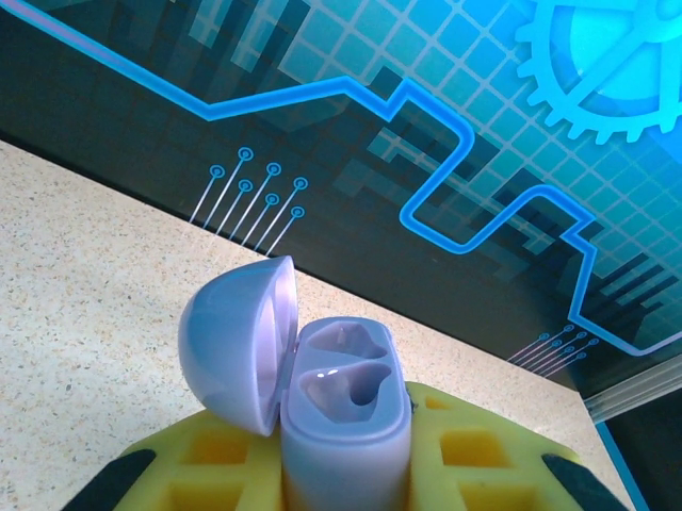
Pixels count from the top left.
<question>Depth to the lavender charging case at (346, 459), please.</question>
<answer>6.0 cm.</answer>
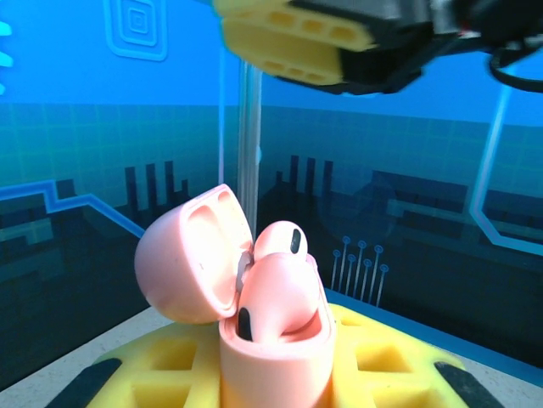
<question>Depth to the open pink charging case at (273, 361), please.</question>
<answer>5.4 cm.</answer>
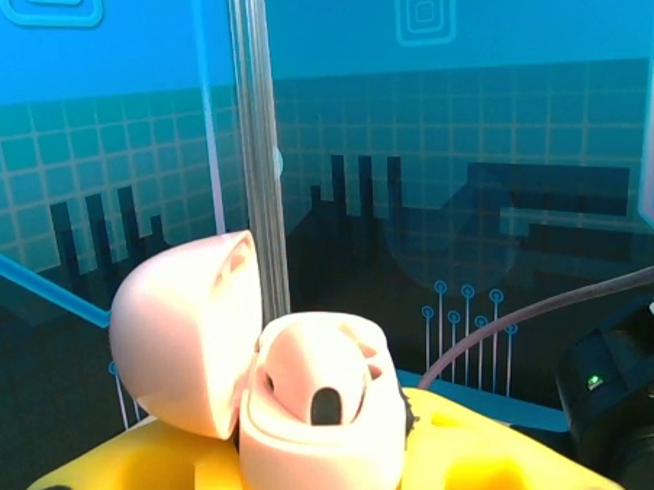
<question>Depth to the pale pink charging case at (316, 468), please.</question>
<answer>6.4 cm.</answer>
